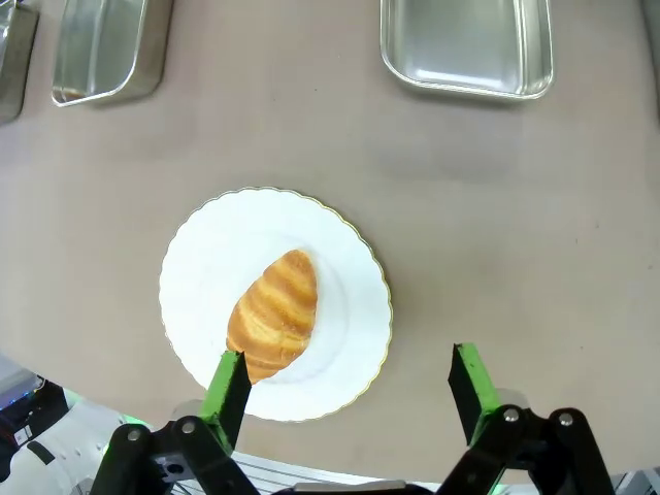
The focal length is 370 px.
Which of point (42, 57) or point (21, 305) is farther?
point (21, 305)

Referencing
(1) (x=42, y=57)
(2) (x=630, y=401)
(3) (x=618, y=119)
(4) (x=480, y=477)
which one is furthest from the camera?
(1) (x=42, y=57)

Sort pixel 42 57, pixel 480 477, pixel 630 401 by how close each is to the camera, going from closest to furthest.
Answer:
pixel 480 477
pixel 630 401
pixel 42 57

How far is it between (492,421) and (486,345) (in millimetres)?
241

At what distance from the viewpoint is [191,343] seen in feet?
1.138

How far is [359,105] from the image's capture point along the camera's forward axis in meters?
0.290

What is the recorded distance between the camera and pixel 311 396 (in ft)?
1.087

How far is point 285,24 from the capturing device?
28.6 centimetres

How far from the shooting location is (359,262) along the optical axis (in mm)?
298

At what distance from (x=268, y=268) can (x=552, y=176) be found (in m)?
0.252

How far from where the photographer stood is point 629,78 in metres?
0.234

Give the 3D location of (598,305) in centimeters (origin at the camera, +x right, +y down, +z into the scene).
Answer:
(24.7, 4.7, 27.9)

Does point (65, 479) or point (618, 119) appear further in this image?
point (65, 479)

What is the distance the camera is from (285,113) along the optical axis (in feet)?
0.990

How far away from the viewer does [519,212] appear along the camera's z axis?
0.281 meters

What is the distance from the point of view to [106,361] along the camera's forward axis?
393mm

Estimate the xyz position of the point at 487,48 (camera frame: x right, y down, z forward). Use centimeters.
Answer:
(13.1, -17.2, 25.9)

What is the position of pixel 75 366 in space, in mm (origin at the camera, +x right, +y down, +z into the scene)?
(-348, 153, 409)

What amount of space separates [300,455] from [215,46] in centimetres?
42.4

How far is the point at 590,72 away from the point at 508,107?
95mm

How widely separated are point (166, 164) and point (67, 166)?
0.510 feet

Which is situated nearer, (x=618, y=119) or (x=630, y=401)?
(x=618, y=119)

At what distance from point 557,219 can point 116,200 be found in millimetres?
428
